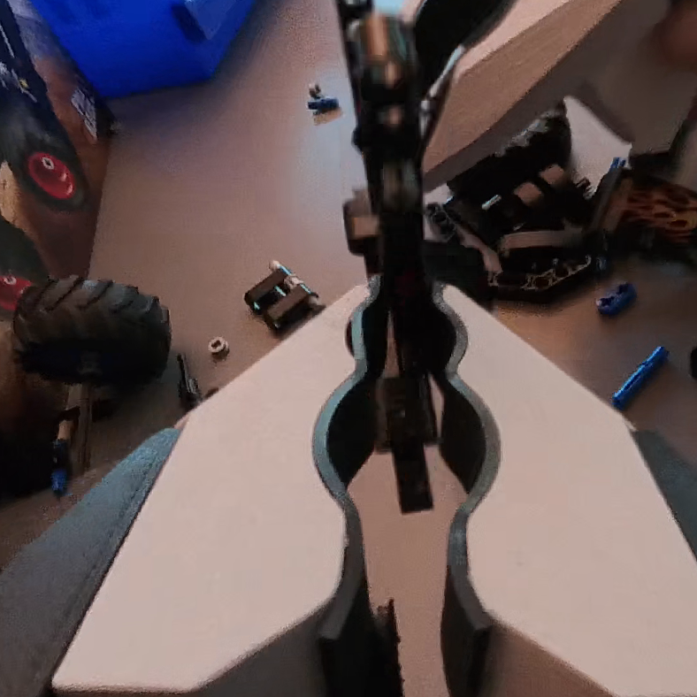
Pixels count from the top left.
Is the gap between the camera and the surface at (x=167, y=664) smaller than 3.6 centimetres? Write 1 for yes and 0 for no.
0
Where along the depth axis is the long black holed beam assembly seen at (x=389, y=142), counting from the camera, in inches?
4.3 inches
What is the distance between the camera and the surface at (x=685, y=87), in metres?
0.177 metres
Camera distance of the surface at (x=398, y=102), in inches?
4.1 inches
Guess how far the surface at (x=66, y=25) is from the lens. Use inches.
17.0 inches
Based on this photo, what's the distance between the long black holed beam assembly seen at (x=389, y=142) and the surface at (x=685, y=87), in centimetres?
11.2 centimetres
